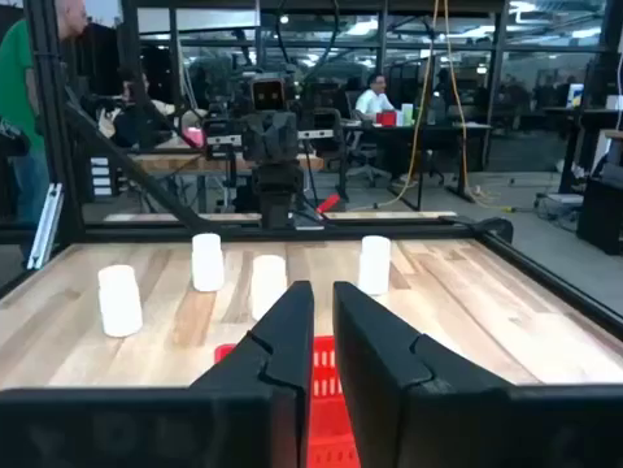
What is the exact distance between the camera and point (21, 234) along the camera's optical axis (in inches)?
28.30

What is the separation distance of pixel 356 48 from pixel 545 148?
2.367 m

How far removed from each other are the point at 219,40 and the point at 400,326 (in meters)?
4.361

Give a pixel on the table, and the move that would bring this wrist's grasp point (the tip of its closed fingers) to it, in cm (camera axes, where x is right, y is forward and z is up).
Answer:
(164, 336), offset (-16.6, 34.2, -9.3)

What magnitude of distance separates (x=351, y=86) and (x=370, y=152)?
2.695 ft

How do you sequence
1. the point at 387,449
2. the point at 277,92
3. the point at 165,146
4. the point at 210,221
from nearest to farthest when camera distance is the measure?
the point at 387,449 → the point at 277,92 → the point at 210,221 → the point at 165,146

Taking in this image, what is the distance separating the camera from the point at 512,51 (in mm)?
4447

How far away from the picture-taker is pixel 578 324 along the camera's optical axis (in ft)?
1.648

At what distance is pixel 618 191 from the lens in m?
3.033

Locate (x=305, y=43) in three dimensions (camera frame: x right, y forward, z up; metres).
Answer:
(-0.063, 4.155, 1.884)

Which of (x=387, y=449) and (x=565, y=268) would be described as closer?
(x=387, y=449)

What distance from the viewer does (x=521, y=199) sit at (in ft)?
13.790

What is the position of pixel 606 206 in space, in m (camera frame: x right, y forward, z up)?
(2.140, 3.136, 0.203)

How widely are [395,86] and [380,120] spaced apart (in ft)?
2.830

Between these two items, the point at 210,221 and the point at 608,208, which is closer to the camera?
the point at 210,221

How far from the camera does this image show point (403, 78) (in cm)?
431.7

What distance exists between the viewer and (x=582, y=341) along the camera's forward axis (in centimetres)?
47.0

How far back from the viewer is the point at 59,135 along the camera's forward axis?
2.182 feet
